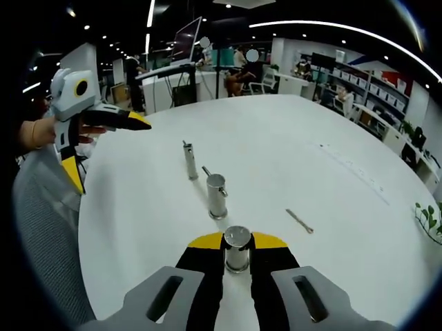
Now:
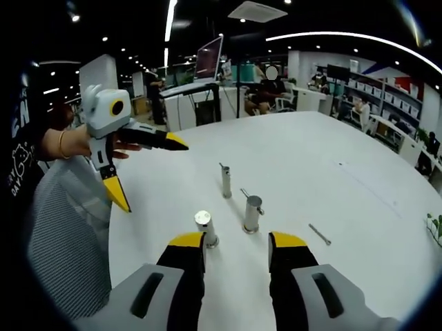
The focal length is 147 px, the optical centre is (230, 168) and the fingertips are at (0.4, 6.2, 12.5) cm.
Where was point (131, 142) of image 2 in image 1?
[96, 124]
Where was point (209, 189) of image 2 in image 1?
[175, 171]
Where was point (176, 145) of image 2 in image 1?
[139, 124]
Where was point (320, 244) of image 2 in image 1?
[300, 232]
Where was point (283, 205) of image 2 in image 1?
[256, 187]
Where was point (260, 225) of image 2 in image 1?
[229, 210]
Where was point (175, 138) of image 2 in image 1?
[137, 117]
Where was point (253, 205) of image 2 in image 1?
[213, 185]
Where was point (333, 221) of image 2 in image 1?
[314, 206]
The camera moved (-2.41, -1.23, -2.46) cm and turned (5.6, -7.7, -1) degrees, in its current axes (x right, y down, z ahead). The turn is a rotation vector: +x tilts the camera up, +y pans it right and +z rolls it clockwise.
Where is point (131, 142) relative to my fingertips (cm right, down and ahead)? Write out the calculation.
In image 1: (96, 124)
Lens distortion: too large to triangulate
Depth ≈ 22.3 cm
Right of the camera ≈ -18.2 cm
Down from the camera ≈ -4.9 cm
From the fingertips = (right, down, depth) − fingertips = (-18.2, -4.9, 22.3) − (0.4, 6.2, 12.5) = (-18.6, -11.1, 9.8) cm
Between the fingers? no
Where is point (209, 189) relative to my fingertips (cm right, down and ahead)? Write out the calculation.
In image 1: (175, 171)
Lens distortion: too large to triangulate
Depth ≈ 28.6 cm
Right of the camera = (x − centre x) × depth / focal length = (209 − 230) × 28.6 / 147 = -4.1 cm
Down from the camera = (y − centre y) × depth / focal length = (189 − 168) × 28.6 / 147 = 4.1 cm
From the fingertips = (right, down, depth) − fingertips = (-4.1, 4.1, 28.6) − (0.4, 6.2, 12.5) = (-4.5, -2.1, 16.1) cm
Between the fingers? no
